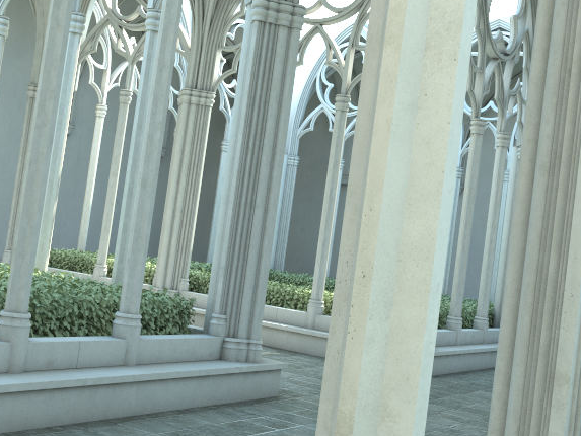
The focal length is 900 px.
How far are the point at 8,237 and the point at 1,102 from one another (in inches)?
232

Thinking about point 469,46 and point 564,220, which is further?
point 564,220

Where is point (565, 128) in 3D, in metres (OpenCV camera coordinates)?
(0.88, -0.29, 2.89)

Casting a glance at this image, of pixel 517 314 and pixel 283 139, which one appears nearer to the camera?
pixel 517 314

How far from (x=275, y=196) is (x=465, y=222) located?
6.23 m

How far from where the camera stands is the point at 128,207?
33.5 ft

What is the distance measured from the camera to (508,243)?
17.2 metres

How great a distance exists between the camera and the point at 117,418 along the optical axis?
24.1 feet

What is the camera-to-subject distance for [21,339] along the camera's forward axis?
6776 millimetres

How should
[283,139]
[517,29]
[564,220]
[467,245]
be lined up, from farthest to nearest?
[517,29] > [467,245] > [283,139] > [564,220]

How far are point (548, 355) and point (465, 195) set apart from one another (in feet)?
39.7

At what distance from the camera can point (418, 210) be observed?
5.15ft

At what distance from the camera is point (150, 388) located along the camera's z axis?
7696 mm

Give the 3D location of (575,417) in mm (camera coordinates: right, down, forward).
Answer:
(866, 605, 2751)

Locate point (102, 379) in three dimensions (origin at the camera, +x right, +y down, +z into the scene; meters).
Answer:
(-1.48, 1.27, 7.12)

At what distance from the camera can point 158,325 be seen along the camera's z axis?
877cm

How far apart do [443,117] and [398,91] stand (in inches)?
3.6

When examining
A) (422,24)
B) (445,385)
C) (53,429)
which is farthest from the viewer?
(445,385)

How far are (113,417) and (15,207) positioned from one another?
1103 cm

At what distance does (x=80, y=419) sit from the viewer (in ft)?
23.0

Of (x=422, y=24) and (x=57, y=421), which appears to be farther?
(x=57, y=421)

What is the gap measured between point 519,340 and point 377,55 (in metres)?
1.68

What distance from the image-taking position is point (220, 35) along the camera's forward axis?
15649 mm
